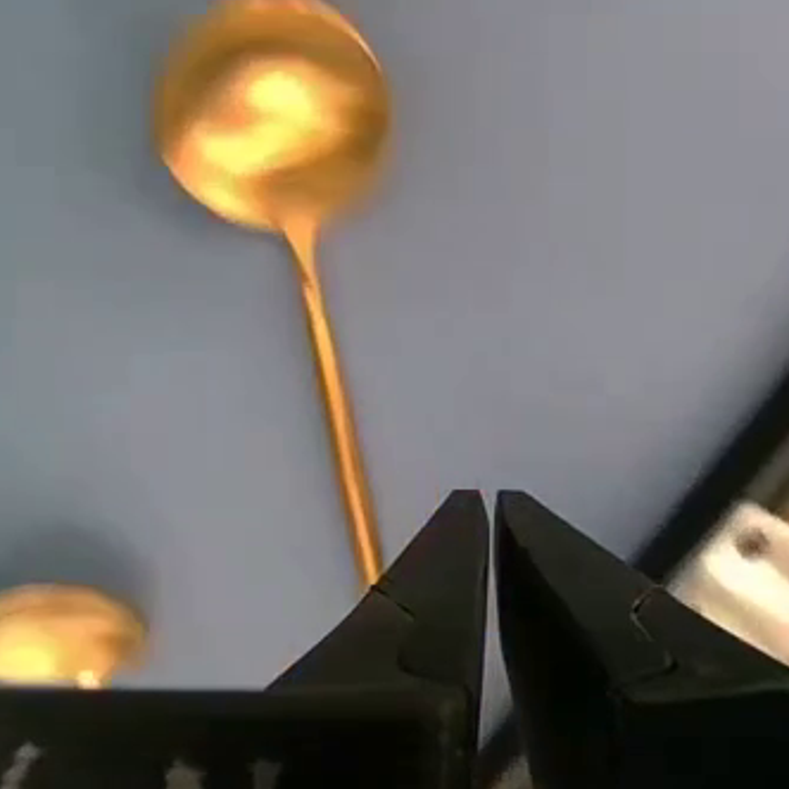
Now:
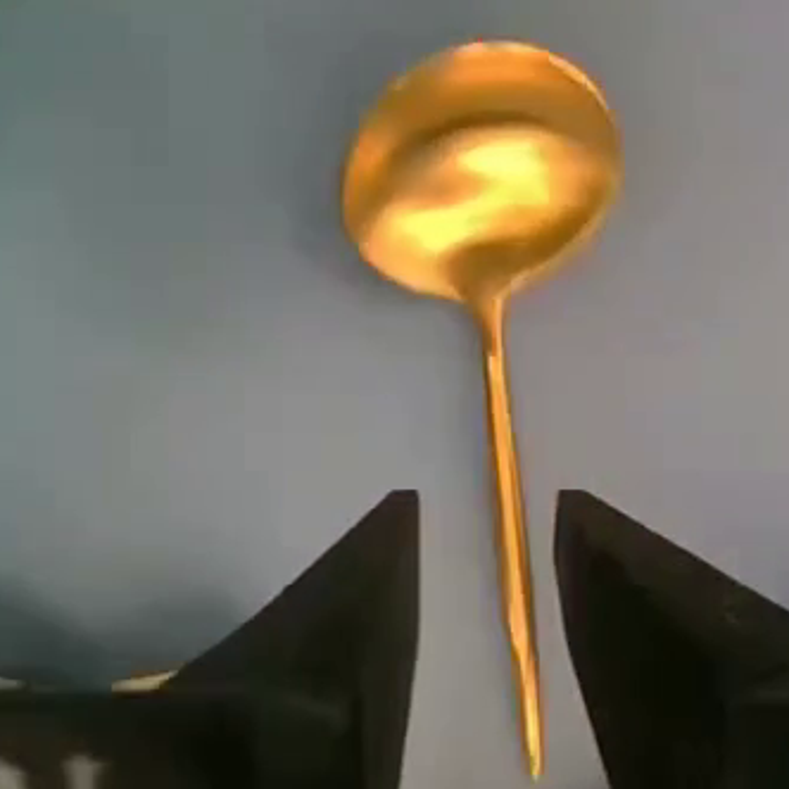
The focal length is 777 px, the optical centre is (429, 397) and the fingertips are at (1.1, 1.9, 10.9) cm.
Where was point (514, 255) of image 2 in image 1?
[314, 179]
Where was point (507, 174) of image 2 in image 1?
[291, 107]
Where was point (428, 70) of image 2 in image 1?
[211, 13]
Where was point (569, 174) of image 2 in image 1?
[346, 106]
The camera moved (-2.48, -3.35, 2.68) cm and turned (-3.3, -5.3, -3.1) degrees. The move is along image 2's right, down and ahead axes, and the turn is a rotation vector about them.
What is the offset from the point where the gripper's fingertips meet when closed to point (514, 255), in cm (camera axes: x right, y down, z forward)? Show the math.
Match in image 1: (314, 179)
Lens distortion: small
With the camera's turn undone = (314, 179) rotated by (3.3, 5.3, 3.1) degrees = (398, 128)
Parallax in y = 128 - 255 = -127 px
Pixels from centre = 128 - 397 = -269 px
Depth = (focal length * move down - pixels from centre * move ahead) / parallax = (777 * (-3.35) - (-269) * 2.68) / (-127) = (-2602.95 - (-720.92)) / (-127) = -1882.03 / (-127) = 14.8 cm
Right of the camera = (x - centre x) * depth / focal length = (514 - 429) * 14.8 / 777 = 1.6 cm
Down from the camera = (y - centre y) * depth / focal length = (255 - 397) * 14.8 / 777 = -2.7 cm
Offset = (right, down, depth) - fingertips = (1.6, -2.7, 14.8) - (1.1, 1.9, 10.9) = (0.5, -4.6, 3.9) cm
Between the fingers? no
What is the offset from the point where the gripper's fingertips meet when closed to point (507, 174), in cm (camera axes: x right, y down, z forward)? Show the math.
Match in image 1: (291, 107)
Lens distortion: small
With the camera's turn undone = (291, 107) rotated by (3.3, 5.3, 3.1) degrees = (379, 53)
Parallax in x = 379 - 507 = -128 px
Pixels from centre = 379 - 429 = -50 px
Depth = (focal length * move right - pixels from centre * move ahead) / parallax = (777 * (-2.48) - (-50) * 2.68) / (-128) = (-1926.96 - (-134)) / (-128) = -1792.96 / (-128) = 14.0 cm
Right of the camera = (x - centre x) * depth / focal length = (507 - 429) * 14.0 / 777 = 1.4 cm
Down from the camera = (y - centre y) * depth / focal length = (174 - 397) * 14.0 / 777 = -4.0 cm
Offset = (right, down, depth) - fingertips = (1.4, -4.0, 14.0) - (1.1, 1.9, 10.9) = (0.3, -5.9, 3.1) cm
Between the fingers? no
